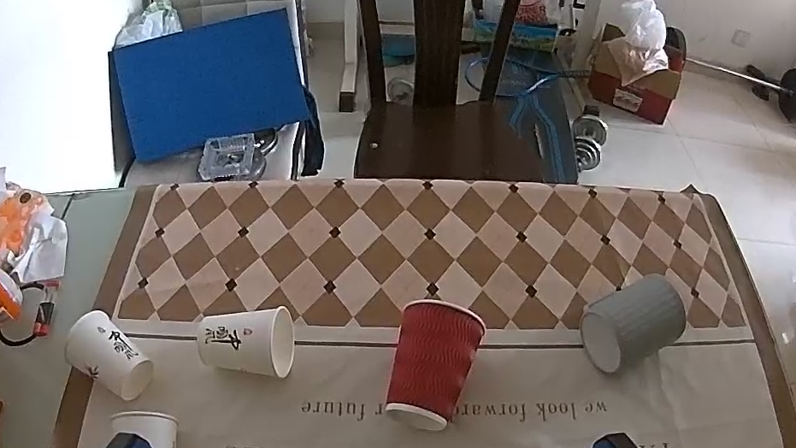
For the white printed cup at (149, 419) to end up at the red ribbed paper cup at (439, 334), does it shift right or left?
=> right
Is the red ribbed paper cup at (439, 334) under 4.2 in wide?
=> yes
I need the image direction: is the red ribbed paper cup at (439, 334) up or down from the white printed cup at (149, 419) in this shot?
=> up
